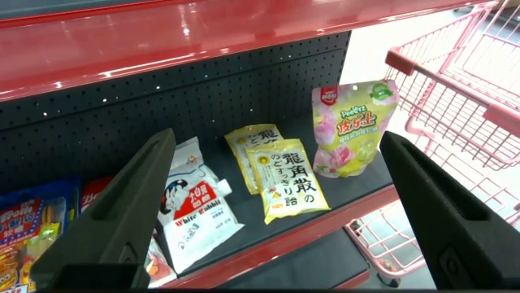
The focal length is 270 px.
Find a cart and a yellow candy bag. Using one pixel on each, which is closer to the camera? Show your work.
Cart: at (453, 72), depth: about 78.9 cm
Yellow candy bag: at (289, 188), depth: about 54.2 cm
Comparison: 54.2 < 78.9
Closer to the camera: yellow candy bag
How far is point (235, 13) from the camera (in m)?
0.180
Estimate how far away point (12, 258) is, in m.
0.429
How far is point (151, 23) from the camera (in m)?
0.165
